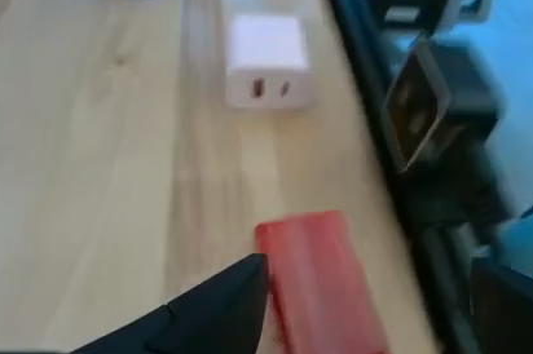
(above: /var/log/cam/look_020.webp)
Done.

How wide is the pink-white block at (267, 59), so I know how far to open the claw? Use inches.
1.5 inches
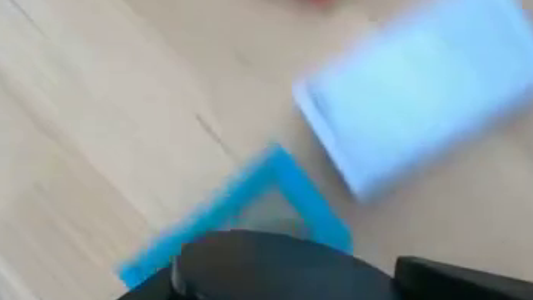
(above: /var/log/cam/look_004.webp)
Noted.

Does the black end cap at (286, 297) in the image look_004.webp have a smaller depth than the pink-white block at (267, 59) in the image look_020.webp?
Yes
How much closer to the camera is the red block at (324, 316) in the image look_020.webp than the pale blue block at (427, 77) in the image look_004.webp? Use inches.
1.0 inches
